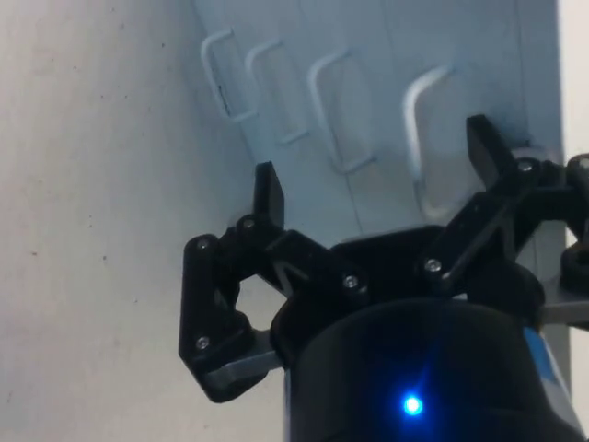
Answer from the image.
How far is point column 233, row 69 from me, looking through this camera in cm? Return JSON. Answer: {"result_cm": 44.0}
How far is point column 193, row 232 from me, looking through this camera in cm? Return JSON. Answer: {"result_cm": 52.9}
How far is point column 122, row 327 from me, looking through this camera in cm? Return JSON. Answer: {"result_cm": 52.9}
How far is point column 150, row 428 from me, looking through this camera in cm? Return JSON. Answer: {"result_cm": 58.6}
How far is point column 84, row 121 from me, looking through this camera in cm? Return JSON. Answer: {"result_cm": 44.7}
How far is point column 57, row 175 from me, looking through this camera in cm? Return JSON. Answer: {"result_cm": 45.2}
What's the depth of point column 138, row 257 in this frame in cm? Return JSON. Answer: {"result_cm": 51.1}
If you measured straight from point column 138, row 257 to point column 193, row 232 with a ruler, what would you get in cm? Return JSON. Answer: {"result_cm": 5.5}
